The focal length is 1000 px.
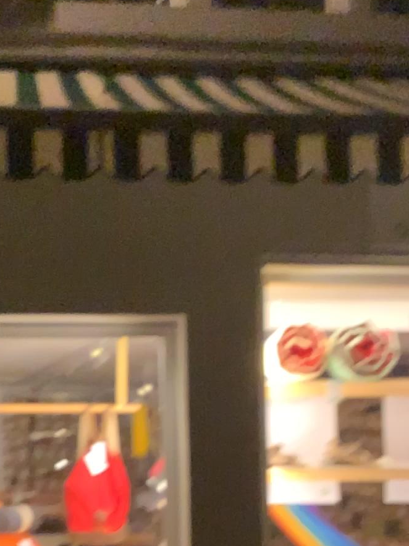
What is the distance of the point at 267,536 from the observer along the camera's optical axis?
4.33 meters

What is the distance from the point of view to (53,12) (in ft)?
14.9

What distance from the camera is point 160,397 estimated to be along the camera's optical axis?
14.5 feet

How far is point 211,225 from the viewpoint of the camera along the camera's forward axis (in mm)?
4539

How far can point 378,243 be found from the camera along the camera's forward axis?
15.5 feet

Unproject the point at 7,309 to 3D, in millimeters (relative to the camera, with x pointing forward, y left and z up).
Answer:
(4313, 858, -155)

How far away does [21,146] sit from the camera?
3.18m

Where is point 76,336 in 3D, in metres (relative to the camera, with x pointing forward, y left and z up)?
(4.38, 0.56, -0.28)

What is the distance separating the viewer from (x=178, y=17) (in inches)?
183

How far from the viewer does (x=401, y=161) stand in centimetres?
335

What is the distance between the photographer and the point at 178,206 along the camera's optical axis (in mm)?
4525

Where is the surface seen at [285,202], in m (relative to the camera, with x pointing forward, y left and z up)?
(4.61, -0.36, 0.31)
